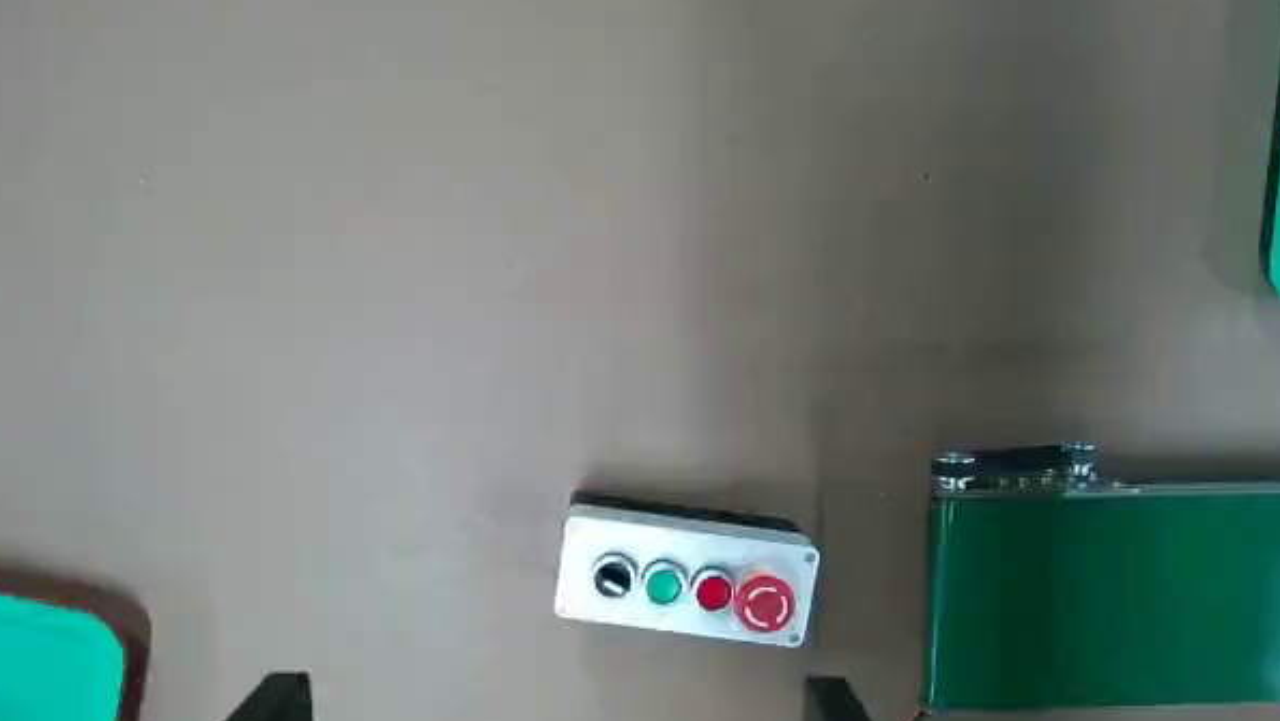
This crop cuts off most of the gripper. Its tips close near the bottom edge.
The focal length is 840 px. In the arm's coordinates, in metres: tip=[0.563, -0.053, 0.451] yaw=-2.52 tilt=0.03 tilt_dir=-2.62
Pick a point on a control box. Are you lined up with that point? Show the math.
Control box: pixel (685, 586)
Where the gripper would land: (588, 407)
Offset right in the picture: about 0.063 m
Offset up in the picture: about -0.109 m
Picture right, in the arm's axes = (cos(yaw), sin(yaw)) = (cos(-2.52), sin(-2.52)) = (-0.813, -0.582)
Picture up, in the arm's axes = (-sin(yaw), cos(yaw)) = (0.582, -0.813)
Move = offset right * picture right + offset up * picture up = 0.063 * (-0.813, -0.582) + (-0.109) * (0.582, -0.813) = (-0.115, 0.052) m
Target = tip + move = (0.563, -0.053) + (-0.115, 0.052) = (0.448, -0.001) m
Distance to move = sqrt((-0.115)^2 + 0.052^2) = 0.126 m
Lined up (within 0.02 m)? 0.126 >= 0.02, so no
